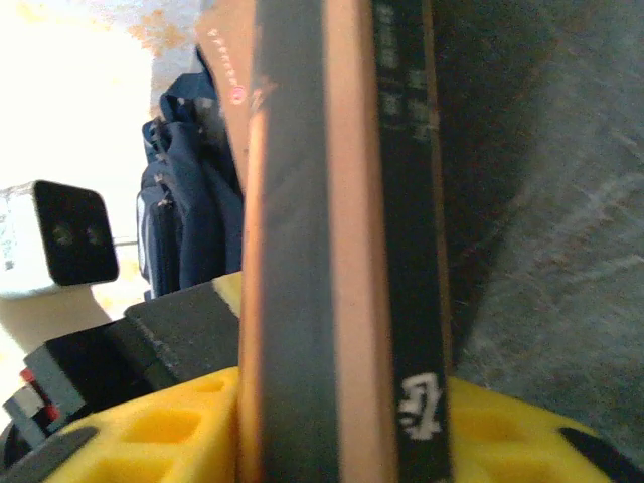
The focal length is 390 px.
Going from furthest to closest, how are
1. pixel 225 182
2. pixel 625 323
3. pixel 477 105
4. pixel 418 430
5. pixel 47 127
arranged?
pixel 47 127 > pixel 225 182 > pixel 477 105 > pixel 625 323 > pixel 418 430

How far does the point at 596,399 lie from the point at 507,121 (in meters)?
0.066

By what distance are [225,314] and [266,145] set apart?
0.273 ft

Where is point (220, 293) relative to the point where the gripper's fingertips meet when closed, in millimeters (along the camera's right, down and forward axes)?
(-37, -16, 44)

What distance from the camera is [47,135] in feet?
1.659

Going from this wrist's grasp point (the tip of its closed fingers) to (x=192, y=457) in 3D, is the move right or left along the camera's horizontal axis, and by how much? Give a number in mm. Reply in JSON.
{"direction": "left", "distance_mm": 20}

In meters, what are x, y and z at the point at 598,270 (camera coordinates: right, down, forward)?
(0.057, 0.007, 0.081)

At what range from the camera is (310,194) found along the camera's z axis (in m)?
0.061

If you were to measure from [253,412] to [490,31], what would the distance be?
0.100 m

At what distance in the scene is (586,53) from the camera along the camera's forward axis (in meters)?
0.079

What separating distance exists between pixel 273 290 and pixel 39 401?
11.1 cm

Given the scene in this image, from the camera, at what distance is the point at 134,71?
1.454 ft

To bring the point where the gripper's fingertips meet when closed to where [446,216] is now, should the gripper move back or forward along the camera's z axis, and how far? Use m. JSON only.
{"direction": "forward", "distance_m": 0.023}

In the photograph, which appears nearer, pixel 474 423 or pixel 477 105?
pixel 474 423

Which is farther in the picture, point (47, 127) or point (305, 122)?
point (47, 127)

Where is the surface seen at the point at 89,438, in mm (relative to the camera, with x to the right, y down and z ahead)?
(-37, 31, 61)

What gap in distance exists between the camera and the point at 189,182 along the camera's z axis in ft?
0.889

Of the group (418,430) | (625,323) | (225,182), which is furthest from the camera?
(225,182)

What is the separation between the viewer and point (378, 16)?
2.49 inches

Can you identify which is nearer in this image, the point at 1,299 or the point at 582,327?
the point at 582,327

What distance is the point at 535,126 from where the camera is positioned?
89mm

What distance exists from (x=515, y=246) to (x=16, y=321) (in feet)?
0.539

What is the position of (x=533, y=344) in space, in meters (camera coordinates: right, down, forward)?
(0.051, 0.026, 0.095)

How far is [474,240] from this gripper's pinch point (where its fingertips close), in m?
0.055

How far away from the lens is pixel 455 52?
10.6 centimetres

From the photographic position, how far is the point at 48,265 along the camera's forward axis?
0.137 m

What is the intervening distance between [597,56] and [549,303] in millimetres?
53
